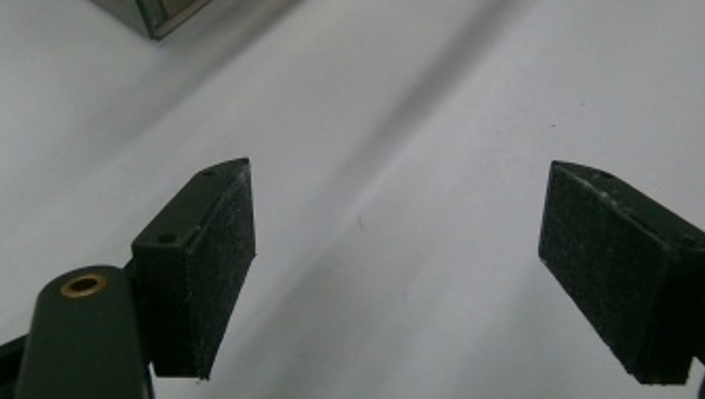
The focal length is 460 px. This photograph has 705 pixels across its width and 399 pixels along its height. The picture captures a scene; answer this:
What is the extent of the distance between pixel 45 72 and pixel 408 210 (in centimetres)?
13.8

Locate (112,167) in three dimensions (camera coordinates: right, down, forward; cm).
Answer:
(-7.8, -1.0, 14.9)

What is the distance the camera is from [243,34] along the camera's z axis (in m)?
0.18

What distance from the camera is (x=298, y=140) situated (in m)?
0.16

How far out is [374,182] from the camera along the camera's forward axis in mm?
156

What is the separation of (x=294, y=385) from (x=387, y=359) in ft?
0.09

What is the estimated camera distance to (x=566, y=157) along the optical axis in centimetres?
16.7

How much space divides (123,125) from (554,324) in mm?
155

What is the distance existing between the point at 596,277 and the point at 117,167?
0.14 metres

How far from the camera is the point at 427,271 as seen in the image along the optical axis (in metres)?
0.14

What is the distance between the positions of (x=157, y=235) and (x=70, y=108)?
11.5 cm

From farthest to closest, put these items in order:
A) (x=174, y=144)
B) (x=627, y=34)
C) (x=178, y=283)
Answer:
1. (x=627, y=34)
2. (x=174, y=144)
3. (x=178, y=283)

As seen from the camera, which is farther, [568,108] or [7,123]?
[568,108]

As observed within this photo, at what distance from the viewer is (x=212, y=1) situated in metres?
0.18

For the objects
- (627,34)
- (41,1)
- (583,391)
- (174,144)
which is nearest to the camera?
(583,391)

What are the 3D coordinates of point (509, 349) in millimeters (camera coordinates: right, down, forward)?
(47, 44, 137)

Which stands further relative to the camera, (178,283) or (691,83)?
(691,83)

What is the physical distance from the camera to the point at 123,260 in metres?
0.14

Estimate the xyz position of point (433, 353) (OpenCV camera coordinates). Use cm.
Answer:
(2.4, 4.5, 13.4)

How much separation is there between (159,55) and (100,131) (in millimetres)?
37

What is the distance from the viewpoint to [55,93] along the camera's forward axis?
0.16 m

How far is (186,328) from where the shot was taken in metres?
0.07
